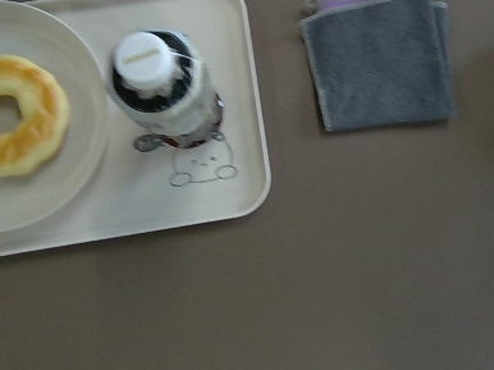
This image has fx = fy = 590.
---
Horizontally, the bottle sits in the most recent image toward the left.
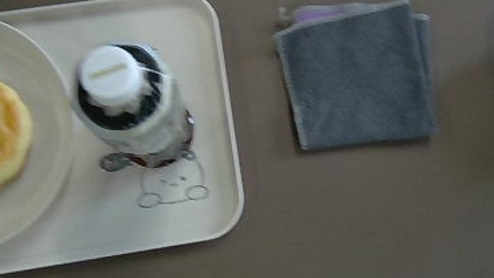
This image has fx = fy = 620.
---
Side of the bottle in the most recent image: left.
